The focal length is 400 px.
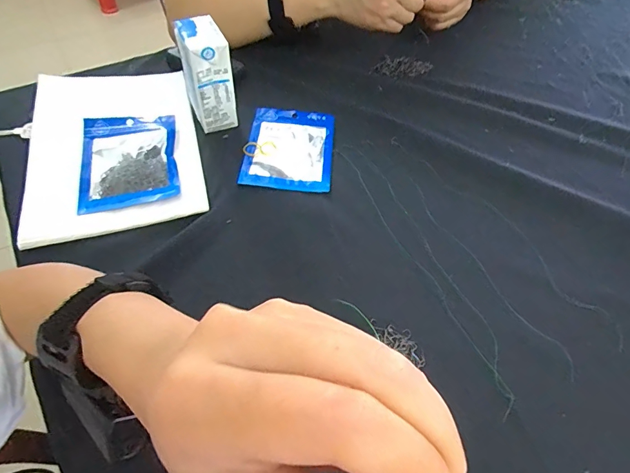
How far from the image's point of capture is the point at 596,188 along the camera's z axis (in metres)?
0.454

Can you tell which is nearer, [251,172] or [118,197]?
[118,197]

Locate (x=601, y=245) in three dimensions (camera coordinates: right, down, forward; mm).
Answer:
(288, 9, 401)

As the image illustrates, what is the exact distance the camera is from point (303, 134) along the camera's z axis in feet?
1.534

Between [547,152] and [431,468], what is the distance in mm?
487

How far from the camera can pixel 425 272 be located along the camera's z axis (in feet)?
1.221

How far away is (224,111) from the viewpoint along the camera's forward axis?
17.98 inches

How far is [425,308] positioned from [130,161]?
1.081 feet

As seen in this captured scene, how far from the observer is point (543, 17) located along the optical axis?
0.681 metres

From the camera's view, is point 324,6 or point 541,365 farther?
point 324,6

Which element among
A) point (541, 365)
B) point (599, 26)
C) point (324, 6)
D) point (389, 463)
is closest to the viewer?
point (389, 463)

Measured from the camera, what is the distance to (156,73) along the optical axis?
52.5 centimetres

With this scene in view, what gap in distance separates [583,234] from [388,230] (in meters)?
0.202

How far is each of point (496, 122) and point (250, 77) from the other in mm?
330

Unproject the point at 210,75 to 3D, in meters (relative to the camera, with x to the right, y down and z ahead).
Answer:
(-0.109, -0.168, 0.413)

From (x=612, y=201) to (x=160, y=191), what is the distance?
1.609ft

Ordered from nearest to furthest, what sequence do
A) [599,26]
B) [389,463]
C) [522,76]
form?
1. [389,463]
2. [522,76]
3. [599,26]

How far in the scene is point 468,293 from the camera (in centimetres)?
36.5

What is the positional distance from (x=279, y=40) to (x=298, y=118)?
148 mm

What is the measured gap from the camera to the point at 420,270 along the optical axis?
14.67 inches

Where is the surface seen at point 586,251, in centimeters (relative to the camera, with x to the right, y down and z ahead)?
(27.2, 1.4, 40.2)

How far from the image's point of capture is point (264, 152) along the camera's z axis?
454 millimetres
